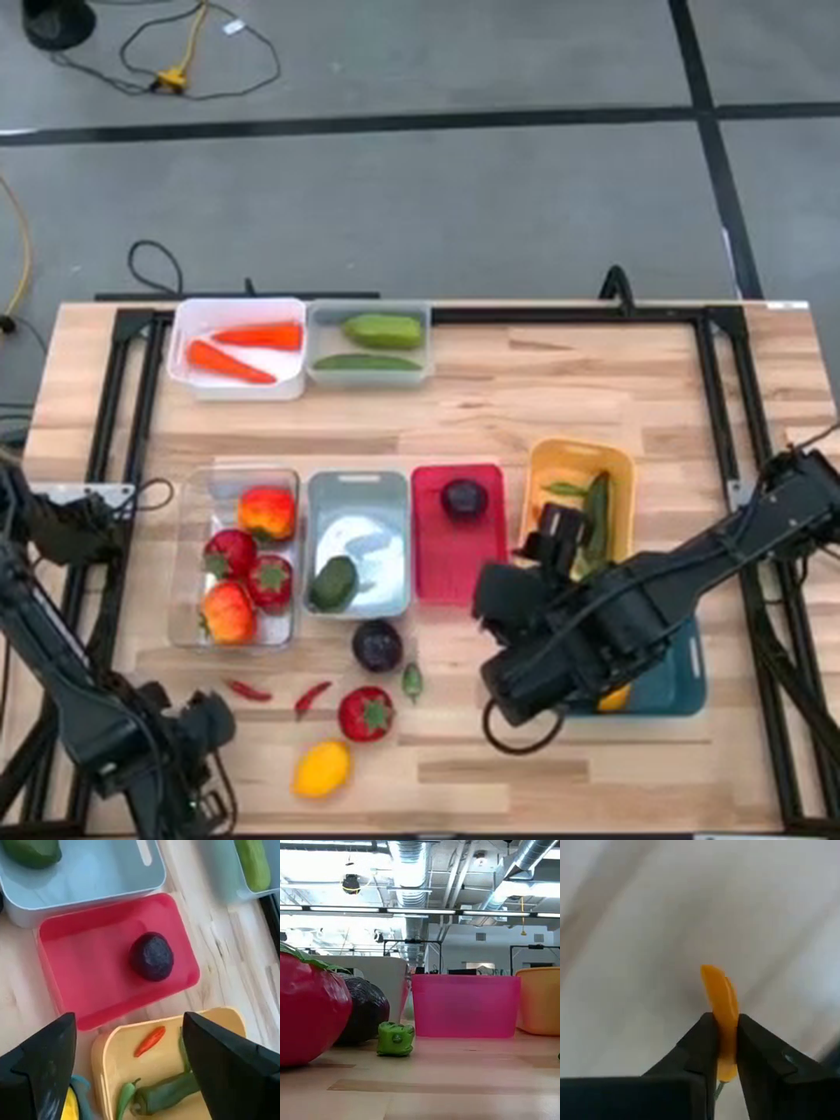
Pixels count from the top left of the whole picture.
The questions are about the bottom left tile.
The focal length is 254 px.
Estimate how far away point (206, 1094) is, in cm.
8.7
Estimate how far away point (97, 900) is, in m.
0.274
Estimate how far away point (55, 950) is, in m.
0.328
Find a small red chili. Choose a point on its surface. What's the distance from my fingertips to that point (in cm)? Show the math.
Where the fingertips would meet: at (131, 1025), depth ≈ 10.9 cm
Small red chili: at (151, 1040), depth ≈ 35.2 cm
Forward = object depth - fingertip depth = 35.2 - 10.9 = 24.3 cm
Right of the fingertips ≈ 5.1 cm
Down from the fingertips ≈ 6.2 cm
Distance = sqrt(forward^2 + right^2 + down^2) = sqrt(24.3^2 + 5.1^2 + 6.2^2) = 25.6 cm
